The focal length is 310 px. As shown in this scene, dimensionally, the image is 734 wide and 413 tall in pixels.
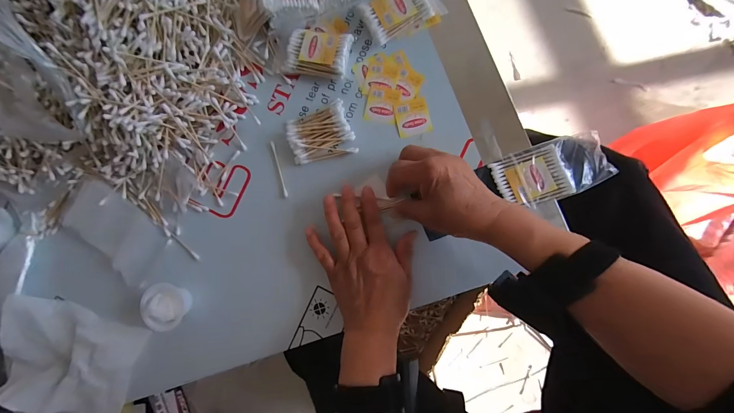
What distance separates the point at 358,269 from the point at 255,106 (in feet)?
0.80

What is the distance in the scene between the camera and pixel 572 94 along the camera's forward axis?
30.94 inches

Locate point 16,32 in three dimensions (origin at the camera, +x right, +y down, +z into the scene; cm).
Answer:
(-34.1, -17.0, 30.3)

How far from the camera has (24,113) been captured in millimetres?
376

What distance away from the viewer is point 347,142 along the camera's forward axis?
0.38 metres

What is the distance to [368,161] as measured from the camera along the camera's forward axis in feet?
1.24

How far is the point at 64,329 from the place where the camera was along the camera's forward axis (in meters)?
0.39

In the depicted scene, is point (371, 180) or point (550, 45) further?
point (550, 45)

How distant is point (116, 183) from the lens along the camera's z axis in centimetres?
39.7

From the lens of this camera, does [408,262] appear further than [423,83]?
No

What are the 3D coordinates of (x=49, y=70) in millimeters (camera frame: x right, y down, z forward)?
(-327, -140, 321)

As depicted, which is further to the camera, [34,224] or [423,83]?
[34,224]

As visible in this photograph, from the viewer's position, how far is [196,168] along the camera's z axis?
1.301 feet

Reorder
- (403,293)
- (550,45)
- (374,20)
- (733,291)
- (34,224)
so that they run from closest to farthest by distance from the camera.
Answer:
(403,293) → (374,20) → (34,224) → (733,291) → (550,45)

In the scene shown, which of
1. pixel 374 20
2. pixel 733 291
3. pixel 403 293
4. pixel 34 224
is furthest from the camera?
pixel 733 291

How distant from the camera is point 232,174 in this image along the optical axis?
396 millimetres

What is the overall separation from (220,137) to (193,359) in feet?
0.91

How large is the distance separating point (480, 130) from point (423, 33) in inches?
5.50

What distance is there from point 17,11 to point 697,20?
51.98 inches

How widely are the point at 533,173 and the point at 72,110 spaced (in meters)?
0.52

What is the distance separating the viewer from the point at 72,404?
1.276ft

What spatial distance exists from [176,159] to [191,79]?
0.316 feet

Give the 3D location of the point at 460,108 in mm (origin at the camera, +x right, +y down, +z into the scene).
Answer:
(110, -116, 368)
